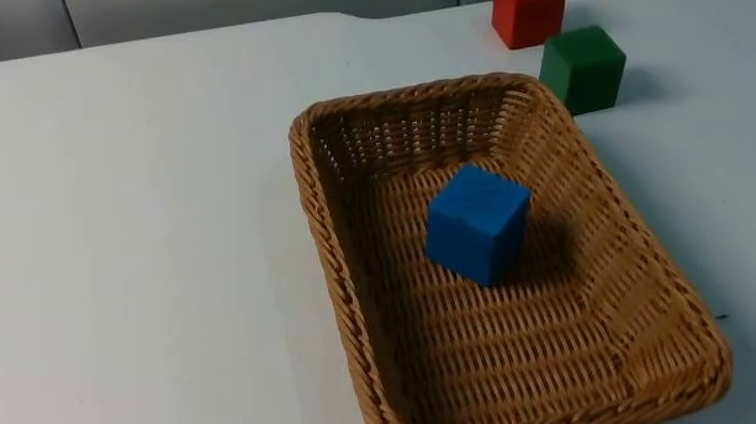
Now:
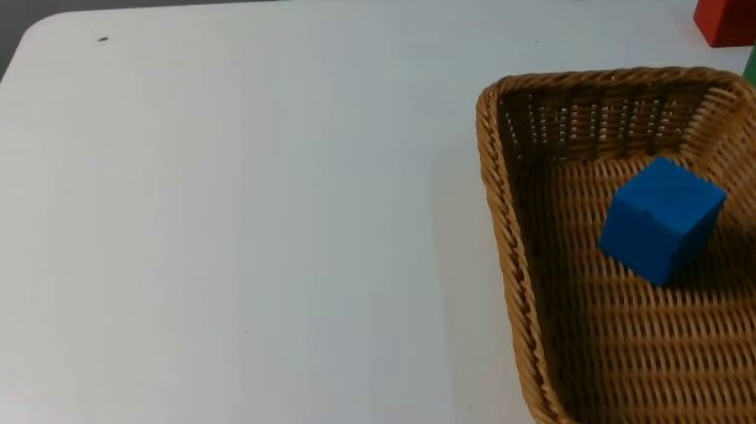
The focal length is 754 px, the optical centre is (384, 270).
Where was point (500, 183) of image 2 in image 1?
[320, 209]
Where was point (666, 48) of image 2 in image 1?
[469, 56]
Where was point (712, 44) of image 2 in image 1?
[510, 47]
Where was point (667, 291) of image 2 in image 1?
[494, 290]
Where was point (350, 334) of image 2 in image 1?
[192, 385]
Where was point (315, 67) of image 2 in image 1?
[126, 112]
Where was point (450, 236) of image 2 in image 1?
[284, 267]
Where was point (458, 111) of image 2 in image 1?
[278, 140]
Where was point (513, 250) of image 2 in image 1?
[339, 275]
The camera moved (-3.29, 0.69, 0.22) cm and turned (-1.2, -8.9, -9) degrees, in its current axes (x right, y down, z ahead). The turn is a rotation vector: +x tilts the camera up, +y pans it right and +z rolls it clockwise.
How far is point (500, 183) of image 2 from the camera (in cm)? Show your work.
Match in image 1: (320, 209)
Lens distortion: small
Corrected for the turn = (320, 209) rotated by (1.2, 8.9, 9) degrees = (448, 193)
Shift in x = 448 − 500 = -52 px
Pixels from centre = 448 − 384 = 64 px
Depth = (focal length × move right − pixels from centre × move ahead) / shift = (754 × (-3.29) − 64 × 0.22) / (-52) = (-2480.66 − 14.08) / (-52) = -2494.74 / (-52) = 48.0 cm
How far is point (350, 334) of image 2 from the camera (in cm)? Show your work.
Match in image 1: (192, 385)
Lens distortion: small
Corrected for the turn = (192, 385) rotated by (1.2, 8.9, 9) degrees = (299, 344)
Shift in x = 299 − 350 = -51 px
Pixels from centre = 299 − 384 = -85 px
Depth = (focal length × move right − pixels from centre × move ahead) / shift = (754 × (-3.29) − (-85) × 0.22) / (-51) = (-2480.66 − (-18.7)) / (-51) = -2461.96 / (-51) = 48.3 cm
